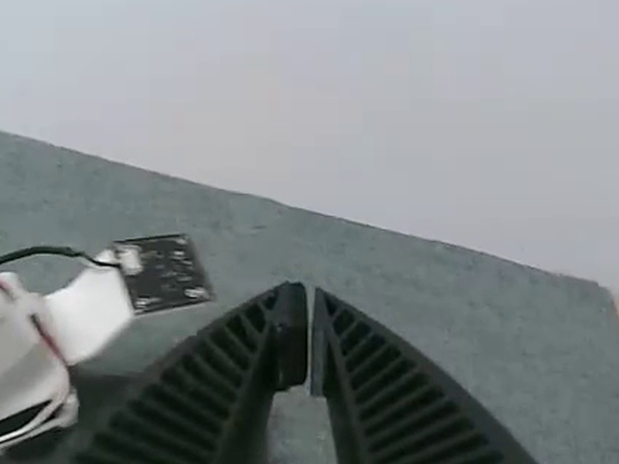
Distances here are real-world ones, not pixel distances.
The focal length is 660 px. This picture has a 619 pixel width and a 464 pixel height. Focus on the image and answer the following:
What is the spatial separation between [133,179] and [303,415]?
0.261 meters

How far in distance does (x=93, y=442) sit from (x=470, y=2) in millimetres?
472

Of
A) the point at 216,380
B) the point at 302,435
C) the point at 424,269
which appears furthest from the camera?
the point at 424,269

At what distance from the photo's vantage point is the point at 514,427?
540 mm

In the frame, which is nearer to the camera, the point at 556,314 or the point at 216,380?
the point at 216,380

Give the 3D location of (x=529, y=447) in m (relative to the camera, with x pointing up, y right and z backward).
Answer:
(-0.171, 0.175, -0.532)

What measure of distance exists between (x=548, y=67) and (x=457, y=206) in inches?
6.45

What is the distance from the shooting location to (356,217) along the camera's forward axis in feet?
2.134

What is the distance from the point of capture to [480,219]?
2.124 ft

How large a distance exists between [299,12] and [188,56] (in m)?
0.098

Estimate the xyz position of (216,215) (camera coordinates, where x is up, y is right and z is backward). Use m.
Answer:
(0.015, -0.083, -0.603)

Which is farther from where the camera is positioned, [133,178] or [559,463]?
[133,178]

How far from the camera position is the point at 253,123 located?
0.576 m

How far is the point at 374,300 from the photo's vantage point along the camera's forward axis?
589mm

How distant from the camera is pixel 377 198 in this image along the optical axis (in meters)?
0.632

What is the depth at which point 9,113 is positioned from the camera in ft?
1.895

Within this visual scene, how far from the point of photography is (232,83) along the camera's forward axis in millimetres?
549

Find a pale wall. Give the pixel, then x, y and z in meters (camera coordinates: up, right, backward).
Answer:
(353, 3), at (0.173, 0.033, -0.495)
